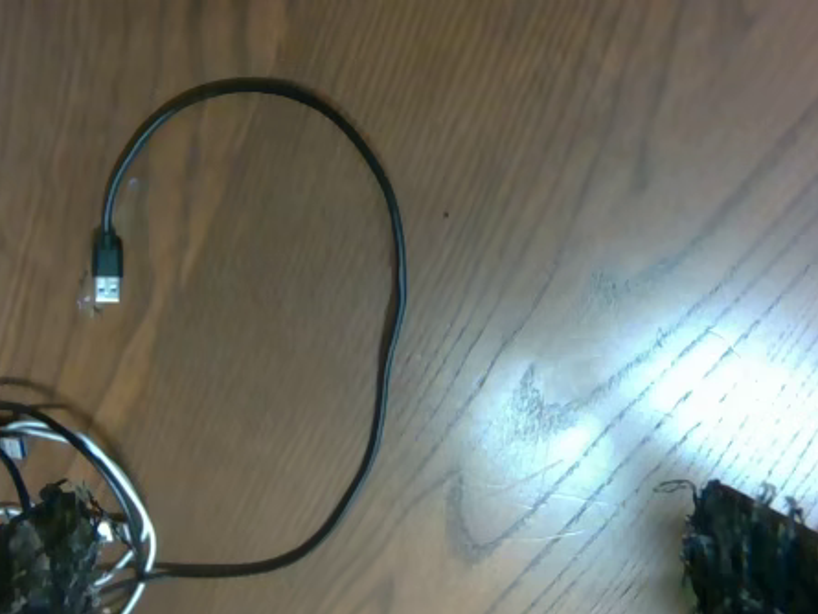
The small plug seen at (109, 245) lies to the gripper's left.
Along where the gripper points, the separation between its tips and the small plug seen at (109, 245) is 8.9 inches.
